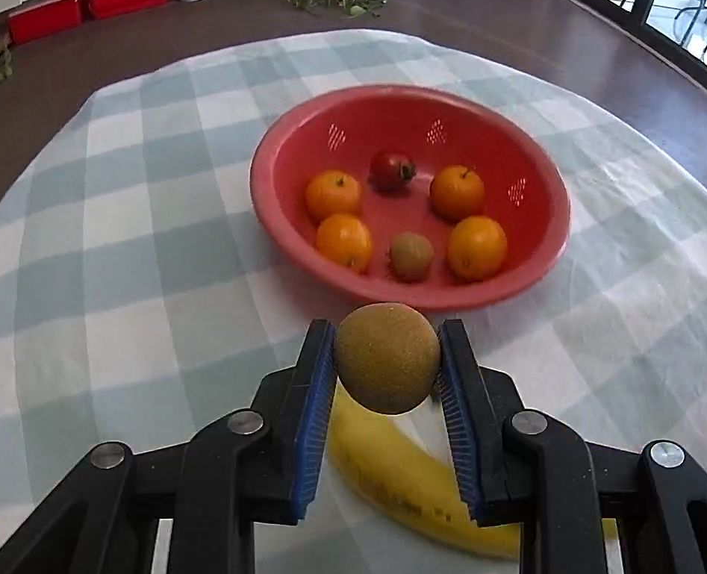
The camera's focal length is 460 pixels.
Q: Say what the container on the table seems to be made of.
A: It seems to be made of plastic.
Q: Is the banana @ 399,478 located more distant from the camera compared to the red bowl @ 280,157? Answer in JSON.
A: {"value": false}
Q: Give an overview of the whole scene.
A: A black gripper with blue pads holds a round brown fruit above a table covered with a checked cloth. Behind it is a red colander holding four orange citrus fruits, a small red tomato and a small brown fruit. A banana lies on the cloth below the gripper.
Q: What distance is the brown kiwi @ 389,371 from the camera at? Use centimetres. Answer in JSON.
A: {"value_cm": 10.9}
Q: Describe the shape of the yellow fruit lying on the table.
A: Long and gently curved
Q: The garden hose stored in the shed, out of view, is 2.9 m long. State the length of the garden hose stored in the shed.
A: The garden hose is 2.9 m long.
